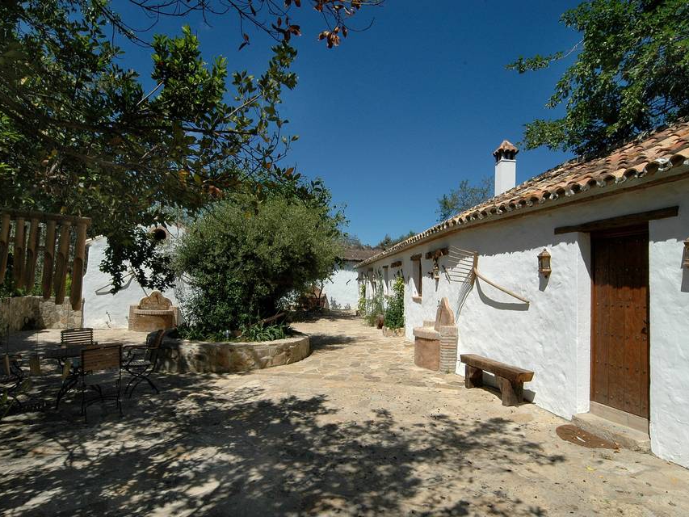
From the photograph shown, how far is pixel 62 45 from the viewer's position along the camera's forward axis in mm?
4531

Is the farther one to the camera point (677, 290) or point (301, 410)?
point (301, 410)

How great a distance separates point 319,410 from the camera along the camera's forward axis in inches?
210

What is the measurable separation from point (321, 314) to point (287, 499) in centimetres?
1758

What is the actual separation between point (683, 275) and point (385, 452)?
11.7 feet

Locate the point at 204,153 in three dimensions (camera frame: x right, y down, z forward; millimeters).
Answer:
(-1399, -1058, 3744)

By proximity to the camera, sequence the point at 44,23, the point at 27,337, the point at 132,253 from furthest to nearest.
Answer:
1. the point at 27,337
2. the point at 132,253
3. the point at 44,23

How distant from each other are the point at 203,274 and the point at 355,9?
6.93 m

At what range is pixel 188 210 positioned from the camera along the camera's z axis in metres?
4.50

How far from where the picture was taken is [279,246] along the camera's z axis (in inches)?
334

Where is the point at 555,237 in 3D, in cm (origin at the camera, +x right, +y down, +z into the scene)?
(301, -31, 514)

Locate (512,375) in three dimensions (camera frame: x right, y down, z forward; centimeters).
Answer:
(247, 172, 532)

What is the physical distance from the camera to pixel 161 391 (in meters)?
6.39

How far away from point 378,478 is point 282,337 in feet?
18.7

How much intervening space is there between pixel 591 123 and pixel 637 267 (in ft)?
13.6

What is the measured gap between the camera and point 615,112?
6.70 m

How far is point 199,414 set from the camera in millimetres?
5271

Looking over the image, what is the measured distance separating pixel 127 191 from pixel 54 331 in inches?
460

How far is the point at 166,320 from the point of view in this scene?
1337cm

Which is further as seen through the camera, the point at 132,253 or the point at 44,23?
the point at 132,253

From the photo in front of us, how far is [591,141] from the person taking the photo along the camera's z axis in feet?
23.7

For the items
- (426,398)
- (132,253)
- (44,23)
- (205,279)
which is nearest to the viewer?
(44,23)
